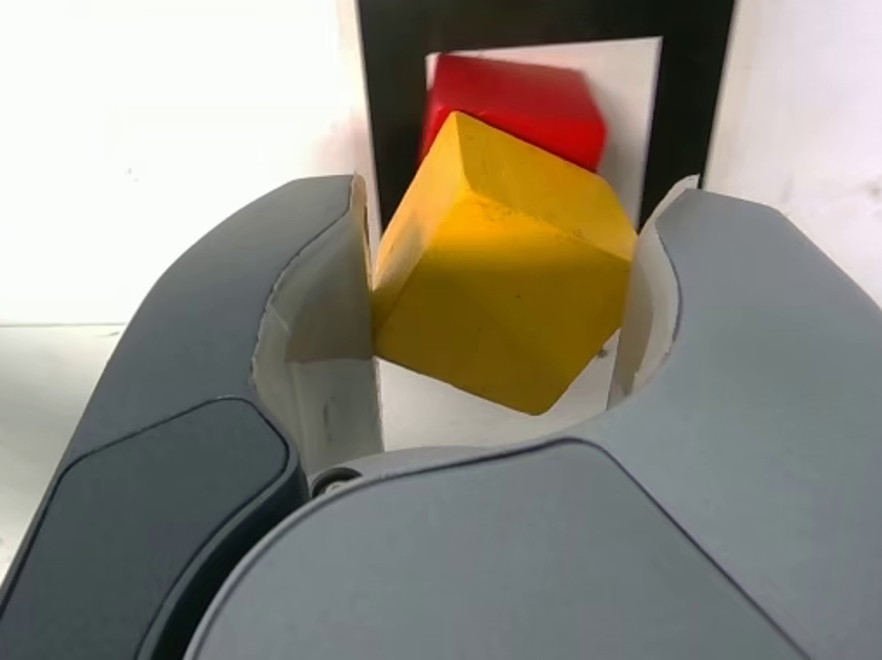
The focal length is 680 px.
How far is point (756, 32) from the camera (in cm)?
17.5
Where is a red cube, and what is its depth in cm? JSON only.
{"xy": [522, 108], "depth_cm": 15.7}
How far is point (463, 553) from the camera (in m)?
0.054
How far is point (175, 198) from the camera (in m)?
0.218
